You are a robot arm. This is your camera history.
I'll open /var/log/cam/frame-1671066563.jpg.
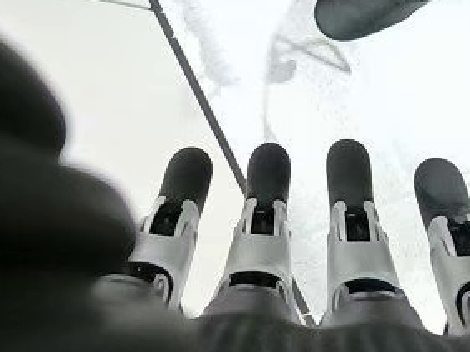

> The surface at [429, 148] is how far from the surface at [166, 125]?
292 mm
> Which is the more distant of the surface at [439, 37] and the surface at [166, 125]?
The surface at [439, 37]
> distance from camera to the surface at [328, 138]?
558 mm
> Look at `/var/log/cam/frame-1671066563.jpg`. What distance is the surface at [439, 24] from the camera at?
503 mm
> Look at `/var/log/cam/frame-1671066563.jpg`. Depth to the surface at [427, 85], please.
519 mm
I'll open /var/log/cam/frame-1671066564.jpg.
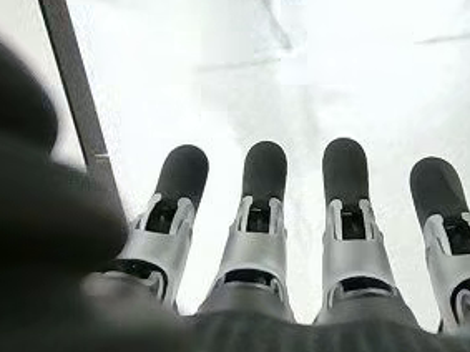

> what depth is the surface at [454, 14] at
501 mm
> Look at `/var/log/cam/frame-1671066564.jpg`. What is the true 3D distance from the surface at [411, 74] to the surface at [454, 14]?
73 mm
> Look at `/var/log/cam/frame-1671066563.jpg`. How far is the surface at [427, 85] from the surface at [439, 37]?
51 mm
